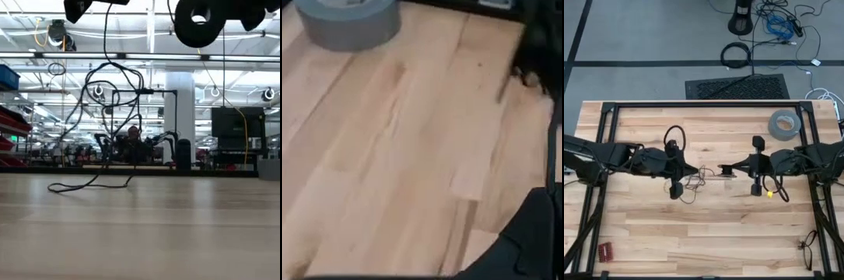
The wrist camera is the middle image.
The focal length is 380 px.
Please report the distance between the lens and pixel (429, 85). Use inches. 19.5 inches
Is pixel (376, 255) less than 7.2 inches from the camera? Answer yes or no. no
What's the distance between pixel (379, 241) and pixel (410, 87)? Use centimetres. 20.5 centimetres
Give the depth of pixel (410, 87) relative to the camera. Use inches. 19.6 inches
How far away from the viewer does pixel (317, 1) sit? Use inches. 21.1 inches
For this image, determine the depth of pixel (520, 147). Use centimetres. 42.4 centimetres
